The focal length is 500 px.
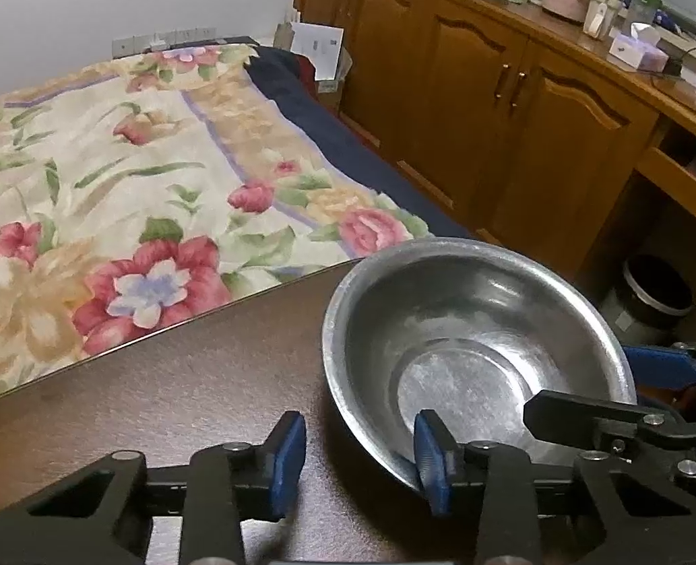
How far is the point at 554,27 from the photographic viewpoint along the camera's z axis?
1094 mm

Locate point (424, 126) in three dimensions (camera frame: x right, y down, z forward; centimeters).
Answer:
(23.7, -48.9, 150.8)

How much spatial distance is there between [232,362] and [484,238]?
130.8 cm

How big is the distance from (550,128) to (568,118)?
5.9 cm

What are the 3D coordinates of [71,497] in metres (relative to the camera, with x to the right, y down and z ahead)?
(-0.053, 0.040, 0.079)

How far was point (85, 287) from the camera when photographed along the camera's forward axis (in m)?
0.58

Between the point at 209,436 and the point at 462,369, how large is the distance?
112mm

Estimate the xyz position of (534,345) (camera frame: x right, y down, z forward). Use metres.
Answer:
(0.086, 0.029, 0.220)

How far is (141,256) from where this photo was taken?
0.63 m

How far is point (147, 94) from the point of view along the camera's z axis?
947mm

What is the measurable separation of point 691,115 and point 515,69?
18.60 inches

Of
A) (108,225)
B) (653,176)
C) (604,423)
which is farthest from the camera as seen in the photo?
(653,176)

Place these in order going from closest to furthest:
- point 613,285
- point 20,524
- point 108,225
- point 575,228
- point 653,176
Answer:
1. point 20,524
2. point 108,225
3. point 653,176
4. point 575,228
5. point 613,285

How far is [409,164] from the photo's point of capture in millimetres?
1633

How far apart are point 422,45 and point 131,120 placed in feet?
3.00

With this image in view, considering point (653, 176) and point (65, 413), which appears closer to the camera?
point (65, 413)

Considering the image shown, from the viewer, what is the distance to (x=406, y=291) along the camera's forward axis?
21.9 centimetres

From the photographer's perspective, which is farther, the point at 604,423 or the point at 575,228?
the point at 575,228

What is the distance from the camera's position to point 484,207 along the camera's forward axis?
1.40 metres

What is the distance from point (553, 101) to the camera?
42.87 inches

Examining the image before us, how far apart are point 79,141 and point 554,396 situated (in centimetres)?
90.9

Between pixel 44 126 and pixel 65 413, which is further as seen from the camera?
pixel 44 126

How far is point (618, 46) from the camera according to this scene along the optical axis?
3.230 ft
